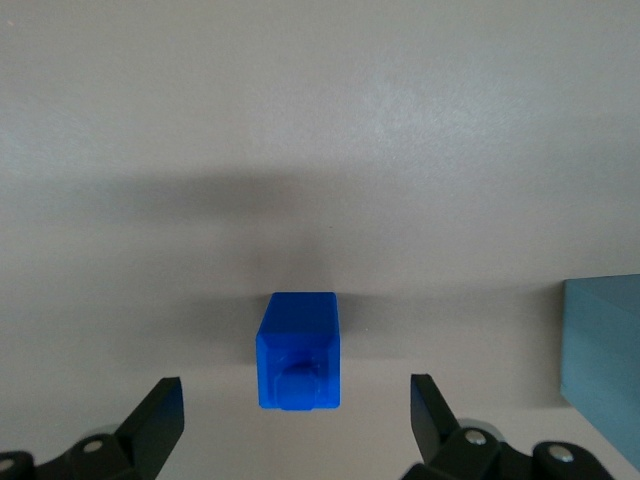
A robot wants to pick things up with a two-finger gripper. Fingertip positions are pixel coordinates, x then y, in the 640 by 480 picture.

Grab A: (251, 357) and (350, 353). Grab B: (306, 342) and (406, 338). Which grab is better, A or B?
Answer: A

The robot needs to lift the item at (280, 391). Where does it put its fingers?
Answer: [[244, 353], [358, 350]]

